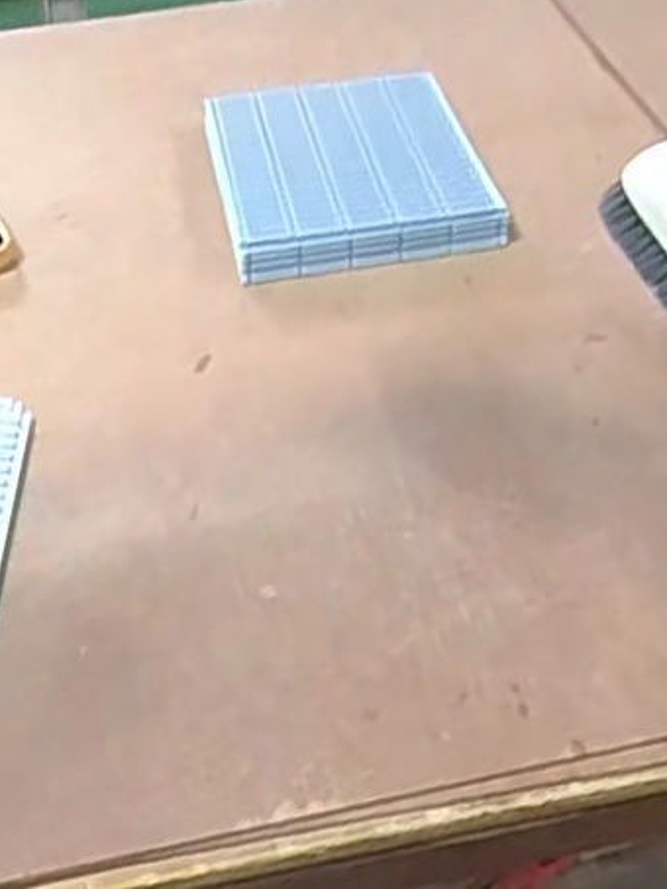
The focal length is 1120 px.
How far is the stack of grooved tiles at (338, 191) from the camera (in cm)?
62.5
